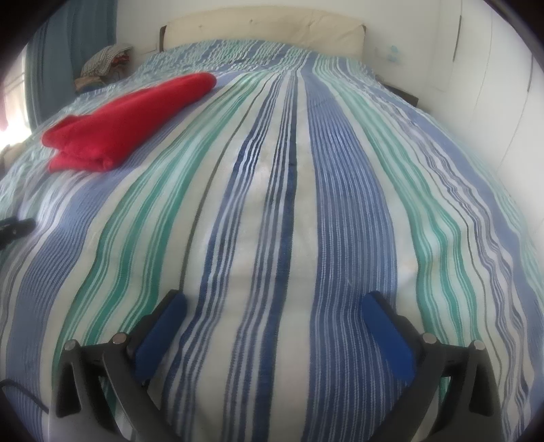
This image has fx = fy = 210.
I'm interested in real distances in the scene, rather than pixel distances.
The spot at pixel 363,342 and the spot at pixel 384,223 are 7.1 cm apart.
The spot at pixel 318,203 and the spot at pixel 213,236 are 6.3 cm apart.
The camera sees the spot at pixel 240,111 at a depth of 22.1 cm.
The distance from the camera to the spot at pixel 273,57 comes out to 91.9 cm.
Between the spot at pixel 363,342 and the spot at pixel 213,236, the more distant from the lens is the spot at pixel 213,236.
The spot at pixel 384,223 appears at a camera distance of 11.4 cm.
As far as I can tell, the spot at pixel 414,268 is 9.4 cm from the camera.
The Euclidean distance from the spot at pixel 273,57 to the spot at pixel 240,111 measures 112.8 cm.
